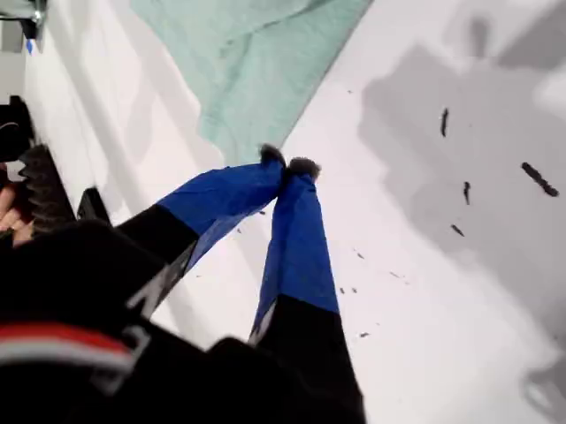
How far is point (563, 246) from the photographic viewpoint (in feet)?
0.56
